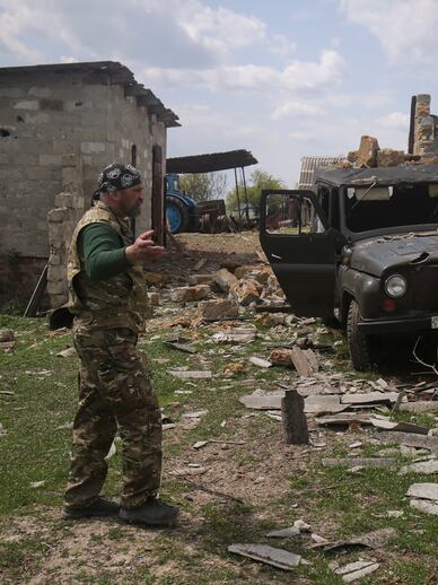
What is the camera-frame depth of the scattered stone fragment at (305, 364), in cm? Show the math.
Opposite edges: (305, 349), (305, 378)
Real span across the view: about 30.1 cm
Apparent span = 378 - 349 = 29 px
Focal length: about 720 px
Distance from the camera = focal length * real span / apparent span = 720 * 30.1 / 29 = 747.3 cm
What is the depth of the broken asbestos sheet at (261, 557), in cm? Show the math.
Opposite edges: (228, 546), (300, 565)
Real span across the view: about 36.0 cm
Apparent span = sqrt((300 - 228)^2 + (565 - 546)^2) = 74 px
Distance from the camera = focal length * real span / apparent span = 720 * 36.0 / 74 = 350.3 cm
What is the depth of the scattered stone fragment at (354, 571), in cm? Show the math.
Opposite edges: (340, 578), (380, 562)
Real span across the view: about 20.0 cm
Apparent span = sqrt((380 - 340)^2 + (578 - 562)^2) = 43 px
Distance from the camera = focal length * real span / apparent span = 720 * 20.0 / 43 = 334.9 cm
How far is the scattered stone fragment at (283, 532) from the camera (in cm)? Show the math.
Opposite edges: (265, 537), (299, 529)
Real span across the view: about 18.1 cm
Apparent span = sqrt((299 - 265)^2 + (537 - 529)^2) = 35 px
Distance from the camera = focal length * real span / apparent span = 720 * 18.1 / 35 = 372.3 cm
